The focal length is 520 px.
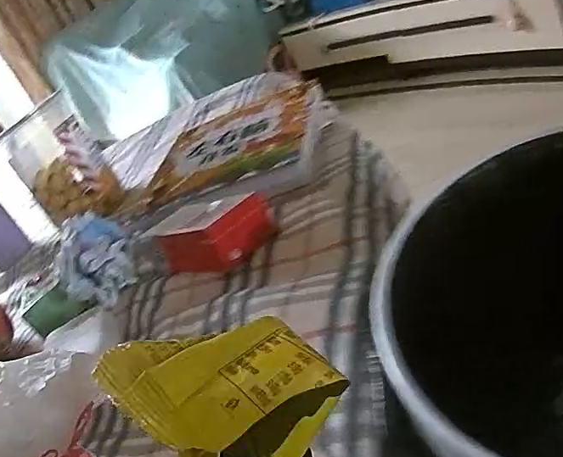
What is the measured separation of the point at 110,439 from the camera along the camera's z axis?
9.86 inches

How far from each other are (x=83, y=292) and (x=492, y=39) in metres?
1.539

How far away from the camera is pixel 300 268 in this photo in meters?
0.284

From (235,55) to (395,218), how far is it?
69.81 inches

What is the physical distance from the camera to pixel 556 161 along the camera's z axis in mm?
238

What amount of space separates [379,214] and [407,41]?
157.4cm

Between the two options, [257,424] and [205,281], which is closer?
[257,424]

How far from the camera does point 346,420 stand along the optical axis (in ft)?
0.580

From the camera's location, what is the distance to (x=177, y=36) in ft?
6.430

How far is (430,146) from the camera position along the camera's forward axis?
1.427 m

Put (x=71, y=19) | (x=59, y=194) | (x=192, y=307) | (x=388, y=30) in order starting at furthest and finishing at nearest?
(x=71, y=19) > (x=388, y=30) > (x=59, y=194) > (x=192, y=307)

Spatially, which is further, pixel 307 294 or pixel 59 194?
pixel 59 194

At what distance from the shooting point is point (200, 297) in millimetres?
307

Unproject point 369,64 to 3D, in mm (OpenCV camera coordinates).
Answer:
(324, -613, 1860)

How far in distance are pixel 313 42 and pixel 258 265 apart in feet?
5.971

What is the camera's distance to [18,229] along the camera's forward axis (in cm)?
61.9

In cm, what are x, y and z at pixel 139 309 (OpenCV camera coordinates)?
(-9.1, 5.1, 32.7)

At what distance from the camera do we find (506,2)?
137.3 centimetres

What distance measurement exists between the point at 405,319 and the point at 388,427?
4.4cm

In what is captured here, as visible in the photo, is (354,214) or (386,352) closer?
(386,352)

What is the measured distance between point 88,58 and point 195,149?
1.913m

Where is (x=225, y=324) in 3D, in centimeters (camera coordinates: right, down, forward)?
(-2.8, 4.9, 26.3)

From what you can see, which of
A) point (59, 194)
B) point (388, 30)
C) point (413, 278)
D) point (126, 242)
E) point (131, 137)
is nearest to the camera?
point (413, 278)
